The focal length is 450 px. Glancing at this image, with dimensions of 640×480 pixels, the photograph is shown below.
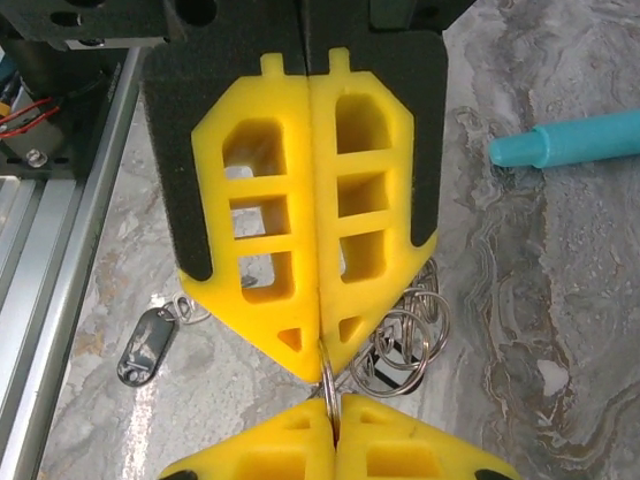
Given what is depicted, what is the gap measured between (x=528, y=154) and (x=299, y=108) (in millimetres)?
297

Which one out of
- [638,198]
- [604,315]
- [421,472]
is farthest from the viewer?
[638,198]

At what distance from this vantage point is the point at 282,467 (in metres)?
0.072

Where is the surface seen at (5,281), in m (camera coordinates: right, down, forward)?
(-0.208, 0.027, 0.298)

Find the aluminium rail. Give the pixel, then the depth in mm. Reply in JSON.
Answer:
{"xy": [30, 263], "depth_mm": 305}

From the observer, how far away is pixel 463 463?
0.063 metres

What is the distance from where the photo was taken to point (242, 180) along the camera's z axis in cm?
7.6

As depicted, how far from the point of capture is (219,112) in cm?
7.2

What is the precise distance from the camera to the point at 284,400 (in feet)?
0.844

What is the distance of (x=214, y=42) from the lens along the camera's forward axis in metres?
0.070

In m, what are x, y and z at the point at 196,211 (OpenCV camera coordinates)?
(-0.021, -0.005, 0.075)

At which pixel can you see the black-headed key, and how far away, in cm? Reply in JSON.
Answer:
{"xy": [145, 349], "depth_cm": 27.1}

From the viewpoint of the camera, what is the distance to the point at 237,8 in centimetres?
7.0

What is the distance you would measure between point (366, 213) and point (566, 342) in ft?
0.812

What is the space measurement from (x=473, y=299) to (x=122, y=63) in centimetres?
35.6

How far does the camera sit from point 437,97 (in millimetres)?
82

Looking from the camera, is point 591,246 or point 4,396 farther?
point 591,246

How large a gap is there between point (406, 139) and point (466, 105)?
32.9 centimetres

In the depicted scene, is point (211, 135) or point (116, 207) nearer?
point (211, 135)
